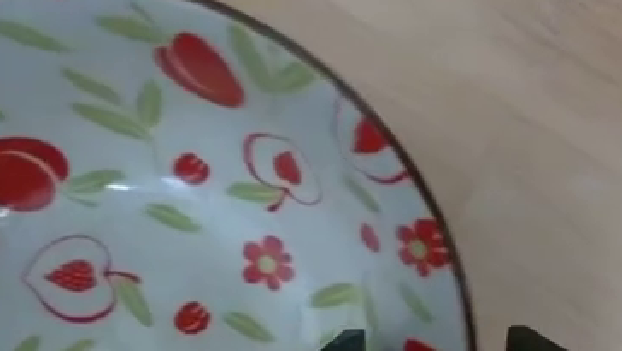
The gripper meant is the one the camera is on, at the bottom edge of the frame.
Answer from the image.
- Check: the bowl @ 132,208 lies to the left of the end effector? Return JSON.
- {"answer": true}
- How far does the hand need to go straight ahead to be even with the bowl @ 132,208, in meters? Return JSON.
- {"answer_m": 0.018}
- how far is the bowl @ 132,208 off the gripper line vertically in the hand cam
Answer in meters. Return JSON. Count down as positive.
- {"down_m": -0.023}
